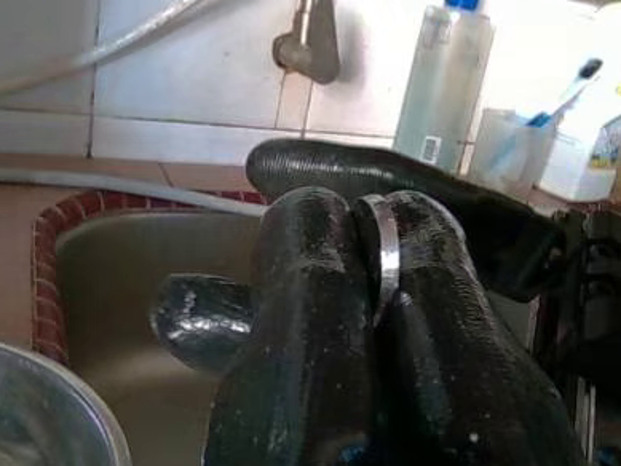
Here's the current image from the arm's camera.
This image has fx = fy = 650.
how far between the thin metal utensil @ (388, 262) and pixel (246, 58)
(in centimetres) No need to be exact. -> about 50 cm
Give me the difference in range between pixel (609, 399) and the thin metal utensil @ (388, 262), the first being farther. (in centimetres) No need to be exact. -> about 4 cm
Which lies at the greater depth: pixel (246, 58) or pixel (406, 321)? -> pixel (246, 58)
